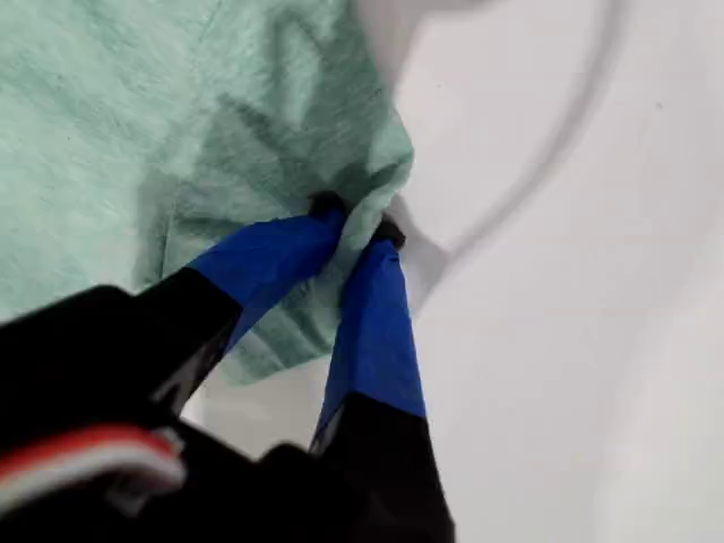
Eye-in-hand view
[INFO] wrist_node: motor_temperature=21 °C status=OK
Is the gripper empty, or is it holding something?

It is holding something.

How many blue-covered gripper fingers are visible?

Two fingers.

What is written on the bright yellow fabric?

The fabric is pale green, with no visible writing.

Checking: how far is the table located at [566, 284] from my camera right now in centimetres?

16.7

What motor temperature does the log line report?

The log line reports a motor temperature of 21 °C.

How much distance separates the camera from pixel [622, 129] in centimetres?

14.1

